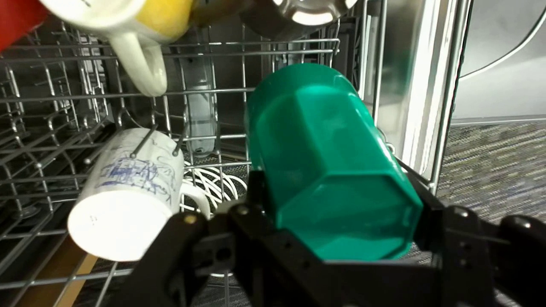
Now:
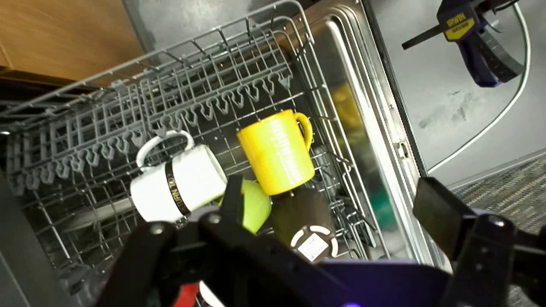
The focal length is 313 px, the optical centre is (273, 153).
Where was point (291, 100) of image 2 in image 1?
out of view
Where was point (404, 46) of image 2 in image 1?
out of view
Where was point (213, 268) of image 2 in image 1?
on the gripper
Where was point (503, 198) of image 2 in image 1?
[452, 153]
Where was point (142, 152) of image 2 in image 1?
out of view
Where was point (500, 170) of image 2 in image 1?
[462, 124]
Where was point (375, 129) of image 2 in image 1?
out of view
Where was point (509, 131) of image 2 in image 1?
[491, 86]
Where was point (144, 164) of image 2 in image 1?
out of view
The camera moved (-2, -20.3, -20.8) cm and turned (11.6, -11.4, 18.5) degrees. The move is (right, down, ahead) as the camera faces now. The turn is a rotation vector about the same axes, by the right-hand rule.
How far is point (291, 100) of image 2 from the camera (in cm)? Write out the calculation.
Match in image 1: out of view, so can't triangulate
Depth ≈ 53.0 cm
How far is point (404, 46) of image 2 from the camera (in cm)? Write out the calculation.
Match in image 1: out of view, so can't triangulate
Depth ≈ 57.0 cm
